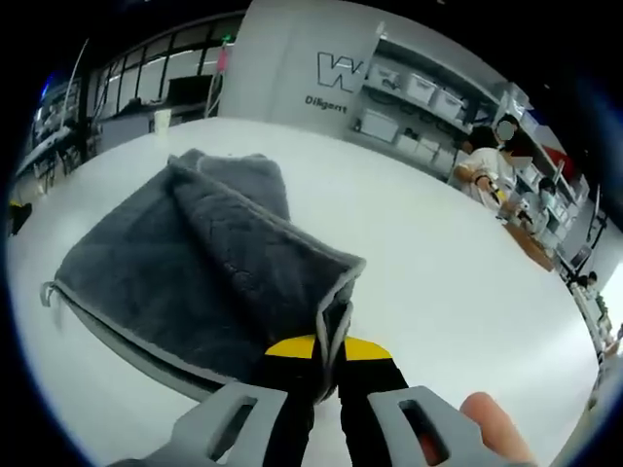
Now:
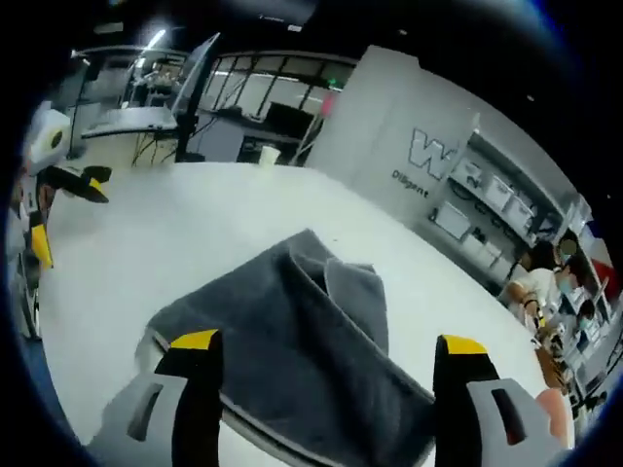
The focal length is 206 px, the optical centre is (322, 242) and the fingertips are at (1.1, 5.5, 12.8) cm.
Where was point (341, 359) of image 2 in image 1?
[206, 225]
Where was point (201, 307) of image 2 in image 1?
[91, 241]
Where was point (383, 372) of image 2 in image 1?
[266, 231]
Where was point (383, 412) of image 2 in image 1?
[273, 277]
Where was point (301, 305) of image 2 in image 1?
[175, 196]
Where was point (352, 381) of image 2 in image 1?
[222, 246]
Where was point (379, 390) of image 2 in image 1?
[263, 252]
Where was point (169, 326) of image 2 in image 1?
[66, 269]
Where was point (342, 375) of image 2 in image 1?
[209, 242]
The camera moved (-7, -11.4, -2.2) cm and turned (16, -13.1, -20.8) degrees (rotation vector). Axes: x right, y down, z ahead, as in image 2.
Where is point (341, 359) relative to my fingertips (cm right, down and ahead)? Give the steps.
Match in image 1: (206, 225)
Lens distortion: too large to triangulate
Depth ≈ 18.1 cm
Right of the camera ≈ 1.8 cm
Down from the camera ≈ 11.7 cm
From the fingertips = (right, down, depth) - fingertips = (1.8, 11.7, 18.1) - (1.1, 5.5, 12.8) = (0.7, 6.2, 5.3) cm
Between the fingers? no
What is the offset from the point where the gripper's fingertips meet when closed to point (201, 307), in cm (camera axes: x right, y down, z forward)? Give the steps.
Match in image 1: (91, 241)
Lens distortion: too large to triangulate
Depth ≈ 18.7 cm
Right of the camera ≈ -13.0 cm
Down from the camera ≈ 7.1 cm
From the fingertips = (right, down, depth) - fingertips = (-13.0, 7.1, 18.7) - (1.1, 5.5, 12.8) = (-14.1, 1.6, 5.9) cm
Between the fingers? no
